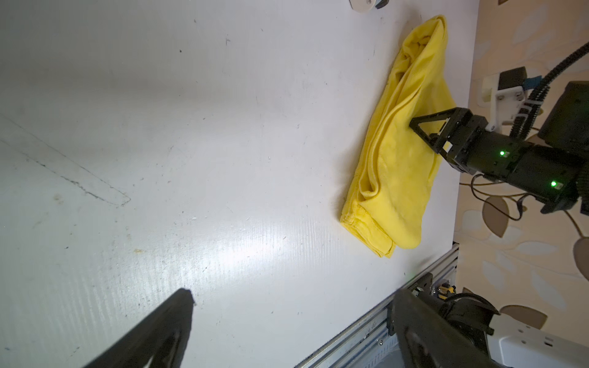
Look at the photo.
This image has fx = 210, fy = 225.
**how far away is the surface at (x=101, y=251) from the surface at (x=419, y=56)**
44.3cm.

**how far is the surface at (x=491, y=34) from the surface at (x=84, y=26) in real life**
94.6cm.

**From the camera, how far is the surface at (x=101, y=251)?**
15.9cm.

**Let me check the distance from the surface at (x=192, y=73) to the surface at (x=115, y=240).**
14.3cm.

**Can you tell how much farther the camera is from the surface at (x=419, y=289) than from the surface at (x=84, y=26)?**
35.9cm.

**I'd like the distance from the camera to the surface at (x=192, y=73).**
17.9cm.

